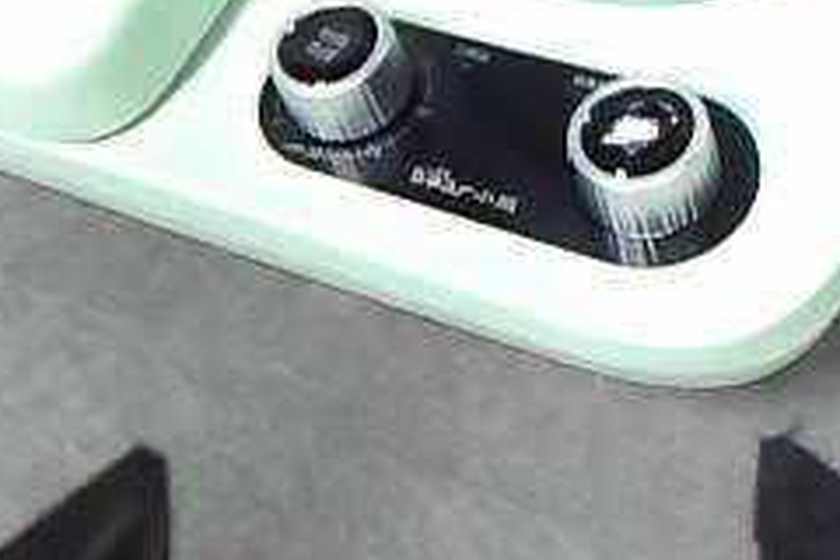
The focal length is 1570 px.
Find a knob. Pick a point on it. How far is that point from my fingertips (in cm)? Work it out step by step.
Where the fingertips would meet: at (464, 495), depth ≈ 12.3 cm
Knob: at (638, 141), depth ≈ 35.5 cm
Forward = object depth - fingertip depth = 35.5 - 12.3 = 23.2 cm
Right of the fingertips ≈ 4.1 cm
Down from the fingertips ≈ -2.4 cm
Distance = √(forward² + right² + down²) = √(23.2² + 4.1² + (-2.4)²) = 23.7 cm
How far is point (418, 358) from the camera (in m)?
0.42
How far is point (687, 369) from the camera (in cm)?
35.0
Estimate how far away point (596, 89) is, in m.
0.39
